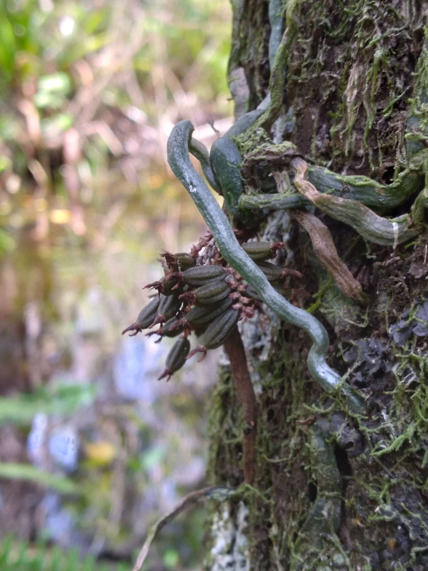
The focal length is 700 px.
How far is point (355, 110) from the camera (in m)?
0.107
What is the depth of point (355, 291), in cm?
10.6
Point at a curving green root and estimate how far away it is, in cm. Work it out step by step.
Pixel: (248, 266)
Edges: (169, 138), (354, 408)
Span in pixels = √((354 − 169)² + (408 − 138)²) = 327 px
Physical span ≈ 4.9 cm
Distance = focal length × physical span / span in pixels = 700 × 4.9 / 327 = 10.5 cm
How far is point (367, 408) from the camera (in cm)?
10.3
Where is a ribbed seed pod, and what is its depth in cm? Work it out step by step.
Pixel: (216, 333)
Edges: (189, 358), (236, 310)
Span in pixels = √((236 − 189)² + (358 − 310)²) = 67 px
Physical span ≈ 1.0 cm
Distance = focal length × physical span / span in pixels = 700 × 1.0 / 67 = 10.4 cm
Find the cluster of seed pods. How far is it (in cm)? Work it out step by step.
Pixel: (204, 300)
Edges: (122, 333), (283, 245)
Span in pixels = √((283 − 122)² + (333 − 245)²) = 183 px
Physical span ≈ 2.8 cm
Distance = focal length × physical span / span in pixels = 700 × 2.8 / 183 = 10.7 cm
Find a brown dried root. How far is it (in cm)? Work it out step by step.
Pixel: (244, 398)
Edges: (235, 325), (253, 481)
Span in pixels = √((253 − 235)² + (481 − 325)²) = 157 px
Physical span ≈ 2.7 cm
Distance = focal length × physical span / span in pixels = 700 × 2.7 / 157 = 12.0 cm
